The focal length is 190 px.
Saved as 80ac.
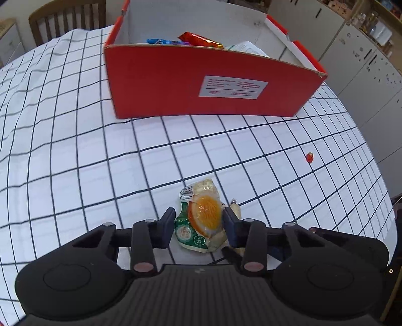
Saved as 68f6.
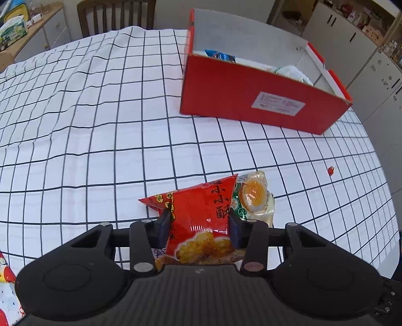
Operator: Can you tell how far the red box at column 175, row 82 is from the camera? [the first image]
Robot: 18.1 cm
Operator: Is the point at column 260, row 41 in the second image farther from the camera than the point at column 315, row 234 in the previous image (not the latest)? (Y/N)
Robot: Y
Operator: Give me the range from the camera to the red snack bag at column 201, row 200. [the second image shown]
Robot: 14.1 cm
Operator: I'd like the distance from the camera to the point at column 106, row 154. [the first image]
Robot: 19.6 cm
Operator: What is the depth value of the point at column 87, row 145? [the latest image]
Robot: 22.7 cm
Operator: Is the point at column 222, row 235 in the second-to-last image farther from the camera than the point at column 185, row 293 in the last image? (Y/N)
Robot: Y
